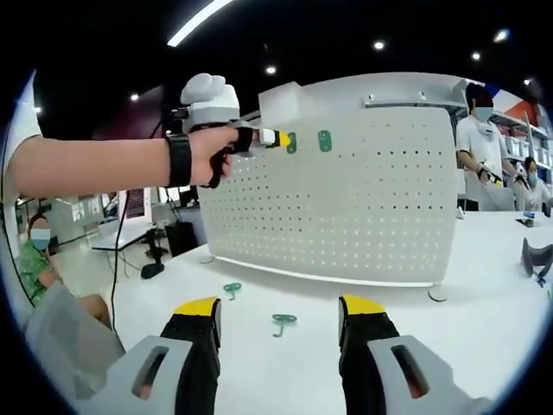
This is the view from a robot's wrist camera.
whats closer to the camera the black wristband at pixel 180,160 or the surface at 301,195 black wristband at pixel 180,160
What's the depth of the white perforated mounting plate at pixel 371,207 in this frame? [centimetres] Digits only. 32.4
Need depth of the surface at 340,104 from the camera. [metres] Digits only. 2.322
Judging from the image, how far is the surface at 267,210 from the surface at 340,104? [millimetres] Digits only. 2692
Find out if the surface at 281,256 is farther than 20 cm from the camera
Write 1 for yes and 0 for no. 1
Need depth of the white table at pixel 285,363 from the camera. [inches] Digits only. 7.9
